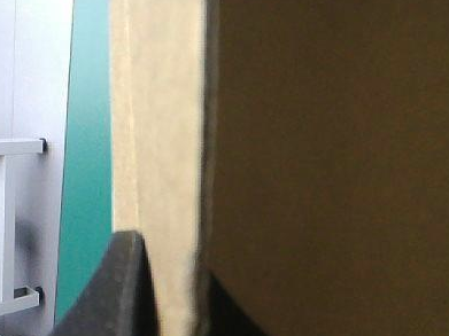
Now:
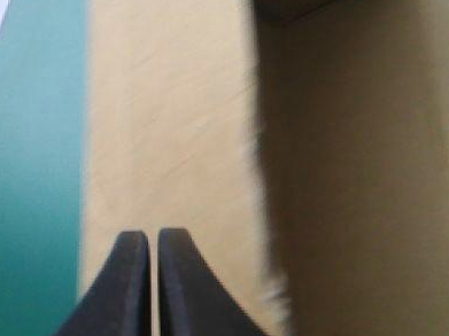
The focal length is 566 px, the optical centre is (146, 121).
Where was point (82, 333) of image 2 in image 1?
on the gripper
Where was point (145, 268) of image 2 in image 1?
on the gripper
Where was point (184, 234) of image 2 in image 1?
on the gripper
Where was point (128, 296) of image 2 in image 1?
on the gripper
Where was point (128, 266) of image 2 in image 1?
on the gripper
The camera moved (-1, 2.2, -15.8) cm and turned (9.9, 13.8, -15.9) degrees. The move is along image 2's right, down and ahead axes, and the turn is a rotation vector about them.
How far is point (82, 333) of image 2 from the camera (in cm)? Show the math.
In image 1: it moves with the camera, so can't triangulate
Estimated depth ≈ 7.9 cm
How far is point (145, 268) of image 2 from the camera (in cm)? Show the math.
In image 1: it moves with the camera, so can't triangulate
Estimated depth ≈ 9.9 cm
